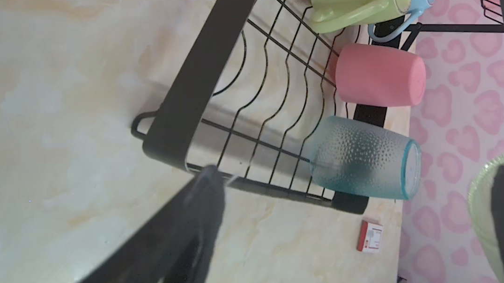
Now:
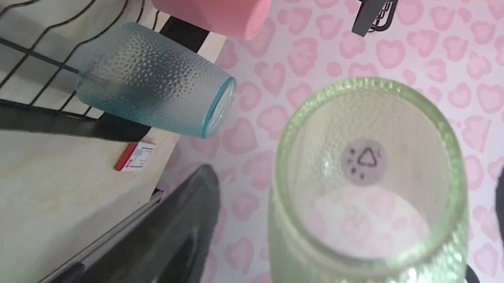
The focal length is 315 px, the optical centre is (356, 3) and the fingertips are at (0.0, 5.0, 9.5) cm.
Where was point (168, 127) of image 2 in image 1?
[379, 193]
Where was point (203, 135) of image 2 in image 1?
[405, 195]
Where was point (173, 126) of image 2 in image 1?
[382, 192]
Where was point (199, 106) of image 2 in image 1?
[395, 171]
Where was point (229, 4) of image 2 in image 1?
[391, 80]
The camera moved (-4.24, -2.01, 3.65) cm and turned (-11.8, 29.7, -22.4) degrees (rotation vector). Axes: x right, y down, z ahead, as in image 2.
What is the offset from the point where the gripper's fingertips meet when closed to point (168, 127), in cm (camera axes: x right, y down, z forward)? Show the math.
In image 1: (379, 193)
Lens distortion: small, but non-square pixels can throw off triangulation
Estimated depth ≈ 28.7 cm
Right of the camera ≈ -17.1 cm
Down from the camera ≈ 10.6 cm
Offset = (right, down, depth) - fingertips = (-17.1, 10.6, 28.7) - (0.0, 5.0, 9.5) = (-17.1, 5.6, 19.2) cm
Between the fingers? no
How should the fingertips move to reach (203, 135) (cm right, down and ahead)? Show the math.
In image 1: (405, 195)
Lens distortion: small, but non-square pixels can throw off triangulation
Estimated depth ≈ 29.2 cm
Right of the camera ≈ -14.1 cm
Down from the camera ≈ 11.4 cm
Offset = (right, down, depth) - fingertips = (-14.1, 11.4, 29.2) - (0.0, 5.0, 9.5) = (-14.1, 6.4, 19.7) cm
Between the fingers? no
